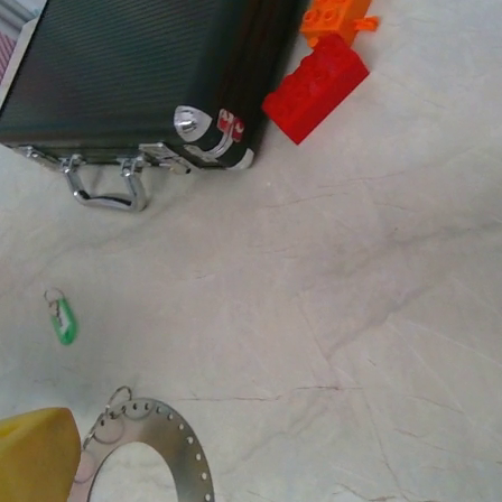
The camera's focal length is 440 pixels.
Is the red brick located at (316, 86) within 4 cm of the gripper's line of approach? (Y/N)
N
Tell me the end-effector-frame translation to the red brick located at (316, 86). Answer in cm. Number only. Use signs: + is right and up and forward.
1.3, 5.1, 22.4
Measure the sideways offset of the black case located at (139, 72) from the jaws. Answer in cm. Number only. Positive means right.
-10.6
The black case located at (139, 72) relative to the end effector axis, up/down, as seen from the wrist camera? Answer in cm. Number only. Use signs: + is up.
5.8
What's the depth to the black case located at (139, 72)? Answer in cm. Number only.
29.8
